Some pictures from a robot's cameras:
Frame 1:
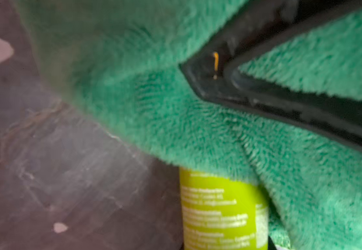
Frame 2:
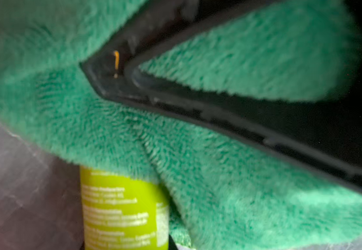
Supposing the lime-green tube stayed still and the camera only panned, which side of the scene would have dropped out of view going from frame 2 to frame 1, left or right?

right

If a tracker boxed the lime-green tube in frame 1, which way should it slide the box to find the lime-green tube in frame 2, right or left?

left

